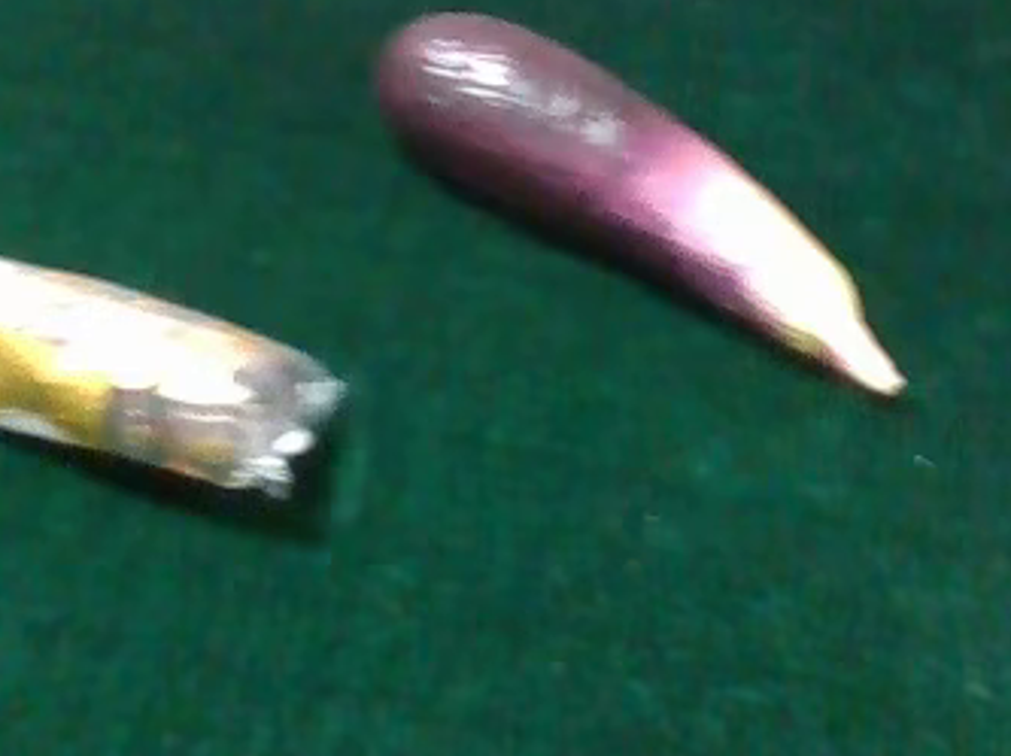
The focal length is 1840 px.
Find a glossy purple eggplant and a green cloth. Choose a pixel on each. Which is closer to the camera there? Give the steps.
Glossy purple eggplant: at (532, 126), depth ≈ 50.6 cm
Green cloth: at (681, 693), depth ≈ 43.0 cm
Compare the depths: 43.0 < 50.6
Closer: green cloth
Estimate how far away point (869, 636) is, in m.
0.44
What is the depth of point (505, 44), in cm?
52.0
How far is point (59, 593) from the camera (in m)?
0.44
